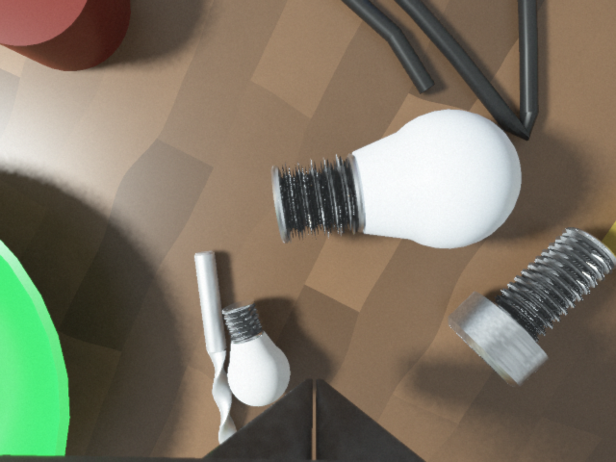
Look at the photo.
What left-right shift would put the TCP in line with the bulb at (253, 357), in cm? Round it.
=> Just about 2 centimetres left.
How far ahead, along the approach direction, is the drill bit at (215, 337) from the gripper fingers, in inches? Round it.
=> I'd say 1 inch.
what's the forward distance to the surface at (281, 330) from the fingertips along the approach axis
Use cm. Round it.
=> Still 3 centimetres.
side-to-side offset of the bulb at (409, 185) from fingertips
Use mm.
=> 27 millimetres right, roughly.
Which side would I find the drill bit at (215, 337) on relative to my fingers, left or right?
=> Left.
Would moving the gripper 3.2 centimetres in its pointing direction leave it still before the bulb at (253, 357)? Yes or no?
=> no
